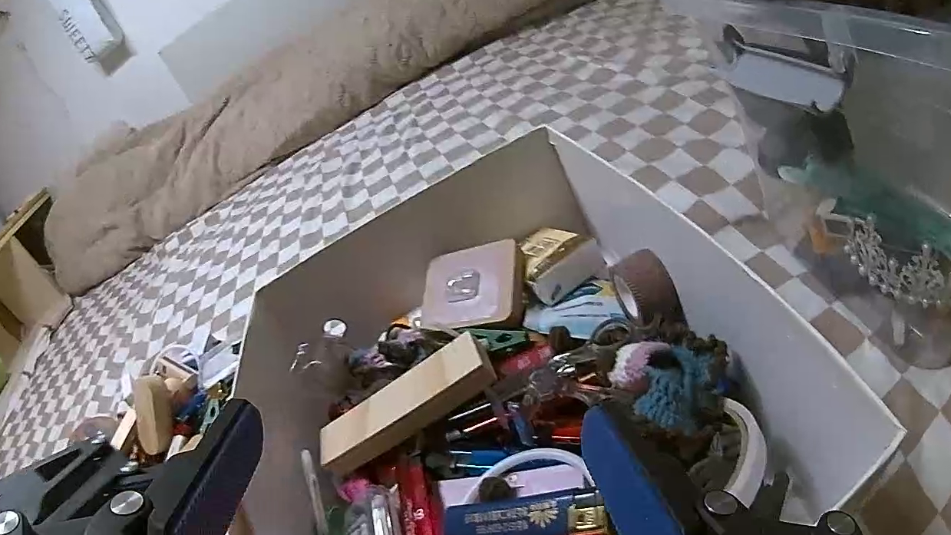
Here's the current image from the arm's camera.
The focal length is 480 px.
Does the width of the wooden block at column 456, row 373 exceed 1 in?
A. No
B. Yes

B

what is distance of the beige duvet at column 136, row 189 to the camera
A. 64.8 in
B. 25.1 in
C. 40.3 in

C

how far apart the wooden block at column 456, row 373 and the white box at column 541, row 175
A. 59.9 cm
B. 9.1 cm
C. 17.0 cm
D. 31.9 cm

C

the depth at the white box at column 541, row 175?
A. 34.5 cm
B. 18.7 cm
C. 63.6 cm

A

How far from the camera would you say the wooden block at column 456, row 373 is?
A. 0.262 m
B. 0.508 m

A

